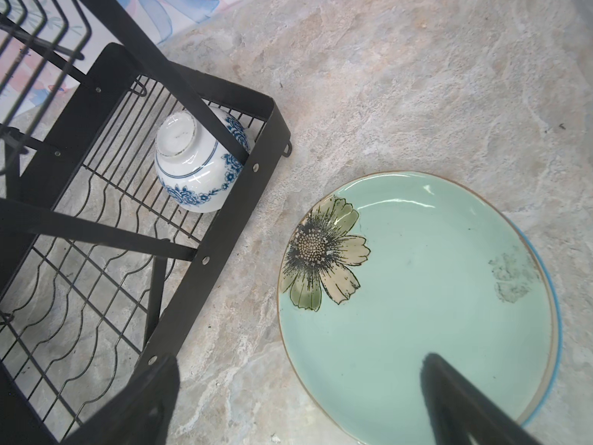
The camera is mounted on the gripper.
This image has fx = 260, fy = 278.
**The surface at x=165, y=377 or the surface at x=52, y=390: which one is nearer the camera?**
the surface at x=165, y=377

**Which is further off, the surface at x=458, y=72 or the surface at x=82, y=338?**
It would be the surface at x=82, y=338.

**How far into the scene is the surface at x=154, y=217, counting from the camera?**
I'd estimate 34.2 cm.

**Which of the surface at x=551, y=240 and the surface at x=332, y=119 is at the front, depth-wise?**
Looks like the surface at x=551, y=240.

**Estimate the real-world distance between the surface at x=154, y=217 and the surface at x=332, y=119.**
I get 25.6 cm.

